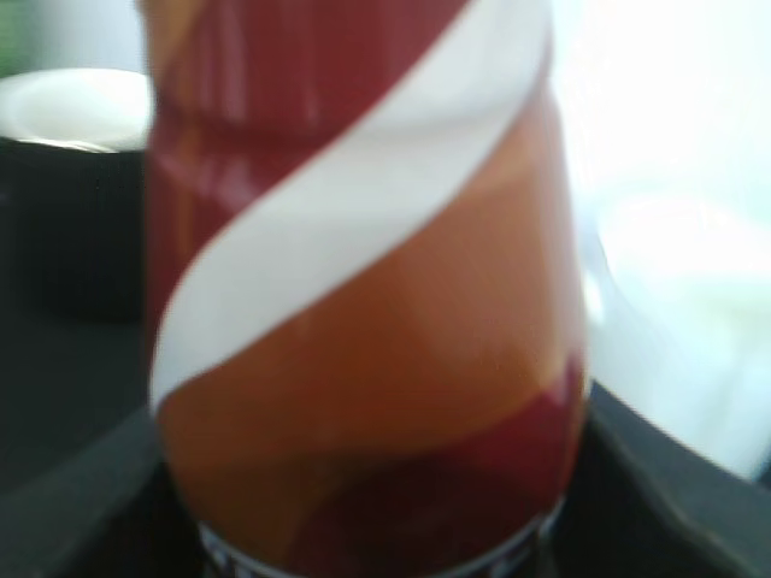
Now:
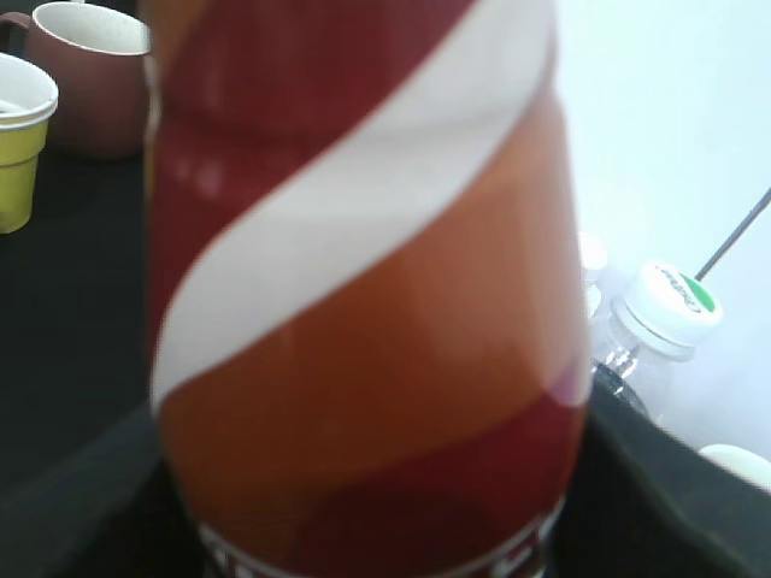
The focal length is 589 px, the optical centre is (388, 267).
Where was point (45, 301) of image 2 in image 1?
out of view
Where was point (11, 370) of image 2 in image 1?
out of view
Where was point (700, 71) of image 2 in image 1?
out of view
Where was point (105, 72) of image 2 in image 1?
out of view
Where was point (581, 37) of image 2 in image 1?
out of view
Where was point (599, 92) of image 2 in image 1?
out of view
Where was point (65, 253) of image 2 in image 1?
out of view
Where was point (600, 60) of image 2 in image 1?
out of view
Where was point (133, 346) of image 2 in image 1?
out of view
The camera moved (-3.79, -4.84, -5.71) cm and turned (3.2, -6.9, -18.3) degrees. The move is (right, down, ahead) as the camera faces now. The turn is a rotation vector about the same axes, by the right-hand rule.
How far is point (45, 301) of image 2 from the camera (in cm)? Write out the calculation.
Same point in image 1: out of view, so can't triangulate
Depth by eye ≈ 30.1 cm
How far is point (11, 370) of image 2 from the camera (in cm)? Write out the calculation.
Same point in image 1: out of view, so can't triangulate
Depth by eye ≈ 26.6 cm
